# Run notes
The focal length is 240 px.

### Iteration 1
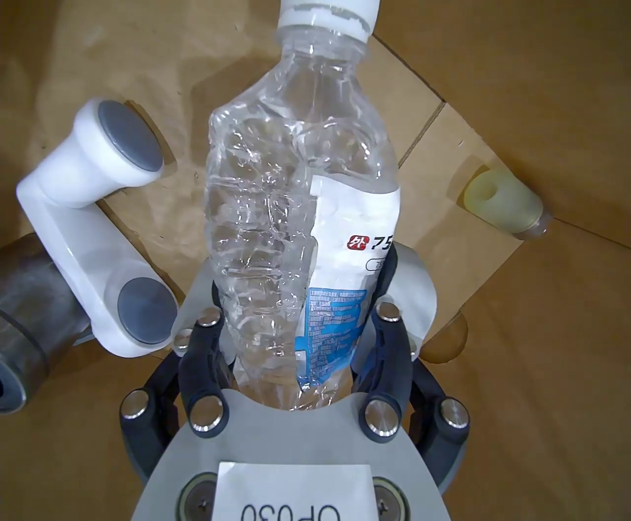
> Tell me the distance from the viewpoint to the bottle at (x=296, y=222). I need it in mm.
79 millimetres.
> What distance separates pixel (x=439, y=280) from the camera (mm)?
158 millimetres.
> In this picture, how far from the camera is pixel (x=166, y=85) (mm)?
95 millimetres.

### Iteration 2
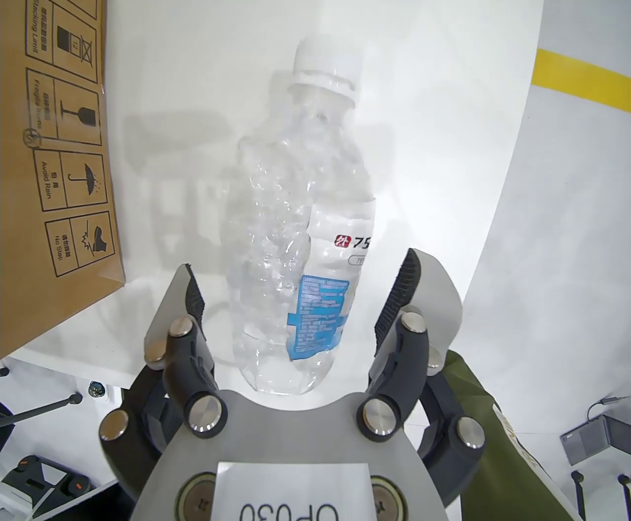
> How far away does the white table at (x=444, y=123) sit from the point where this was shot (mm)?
134 millimetres.
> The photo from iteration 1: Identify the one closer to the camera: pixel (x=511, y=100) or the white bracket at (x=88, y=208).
Pixel (x=511, y=100).
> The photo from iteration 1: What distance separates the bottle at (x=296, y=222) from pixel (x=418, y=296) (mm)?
53 millimetres.
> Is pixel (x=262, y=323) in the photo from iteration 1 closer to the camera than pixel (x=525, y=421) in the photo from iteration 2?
Yep.
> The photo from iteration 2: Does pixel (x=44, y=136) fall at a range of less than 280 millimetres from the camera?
Yep.
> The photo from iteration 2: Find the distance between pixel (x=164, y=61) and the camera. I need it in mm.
140 millimetres.
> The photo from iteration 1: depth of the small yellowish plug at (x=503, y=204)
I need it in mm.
117 millimetres.
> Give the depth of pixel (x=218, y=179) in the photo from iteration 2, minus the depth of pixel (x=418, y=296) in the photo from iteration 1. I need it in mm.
72 millimetres.
